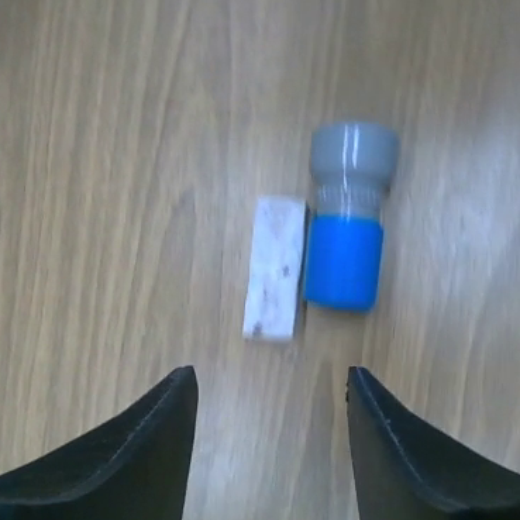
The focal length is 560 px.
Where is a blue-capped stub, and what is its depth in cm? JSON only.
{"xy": [343, 244], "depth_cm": 19.5}
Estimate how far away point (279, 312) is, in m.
0.215
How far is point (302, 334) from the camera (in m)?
0.225
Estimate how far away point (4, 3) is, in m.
0.250
